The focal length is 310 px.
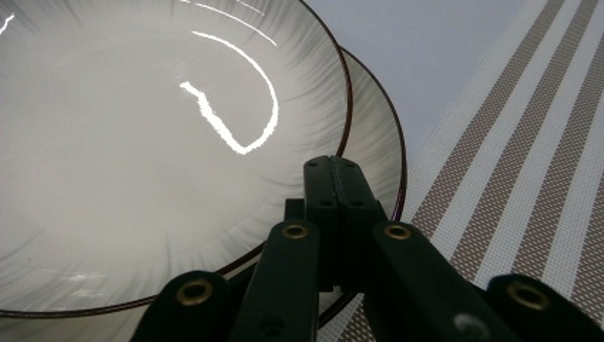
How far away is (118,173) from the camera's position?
0.143m

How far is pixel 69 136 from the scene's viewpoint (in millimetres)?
155

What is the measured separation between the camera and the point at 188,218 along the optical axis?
127 millimetres

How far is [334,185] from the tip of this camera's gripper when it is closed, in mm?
27

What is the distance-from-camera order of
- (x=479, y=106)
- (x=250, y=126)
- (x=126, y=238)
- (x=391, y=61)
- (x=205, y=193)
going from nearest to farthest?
(x=126, y=238), (x=205, y=193), (x=250, y=126), (x=479, y=106), (x=391, y=61)

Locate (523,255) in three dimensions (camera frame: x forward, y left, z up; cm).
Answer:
(13.6, -9.8, -3.8)

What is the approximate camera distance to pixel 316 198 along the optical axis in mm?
80

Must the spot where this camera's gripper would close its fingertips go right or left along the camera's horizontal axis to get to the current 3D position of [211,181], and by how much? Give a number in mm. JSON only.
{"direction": "left", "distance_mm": 50}

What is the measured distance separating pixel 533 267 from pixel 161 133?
0.609 ft

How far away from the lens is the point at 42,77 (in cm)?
17.0

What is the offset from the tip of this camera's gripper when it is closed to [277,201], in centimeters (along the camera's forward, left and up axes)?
(2.1, 1.9, -0.7)

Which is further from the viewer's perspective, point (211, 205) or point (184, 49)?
point (184, 49)

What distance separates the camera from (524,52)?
0.220m

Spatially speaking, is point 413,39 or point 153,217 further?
point 413,39

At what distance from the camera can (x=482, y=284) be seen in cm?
12.8

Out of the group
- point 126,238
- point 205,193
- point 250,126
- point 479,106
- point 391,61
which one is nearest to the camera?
point 126,238

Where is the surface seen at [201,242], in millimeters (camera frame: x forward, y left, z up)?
(119, 38, -28)

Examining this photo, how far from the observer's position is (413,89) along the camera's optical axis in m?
0.199

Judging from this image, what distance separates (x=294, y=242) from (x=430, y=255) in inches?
1.07

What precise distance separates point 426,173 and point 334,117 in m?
0.058

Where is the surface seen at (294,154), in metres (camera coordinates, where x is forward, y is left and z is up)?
(0.152, 0.004, 0.008)

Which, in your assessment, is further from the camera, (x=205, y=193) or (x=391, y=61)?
(x=391, y=61)

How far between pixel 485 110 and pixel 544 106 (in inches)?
1.50

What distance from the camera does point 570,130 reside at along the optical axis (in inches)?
6.95

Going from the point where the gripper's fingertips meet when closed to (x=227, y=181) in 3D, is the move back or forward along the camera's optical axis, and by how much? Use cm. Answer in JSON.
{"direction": "forward", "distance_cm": 3.0}

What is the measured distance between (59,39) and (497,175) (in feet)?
0.840

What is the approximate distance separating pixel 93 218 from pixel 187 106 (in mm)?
74
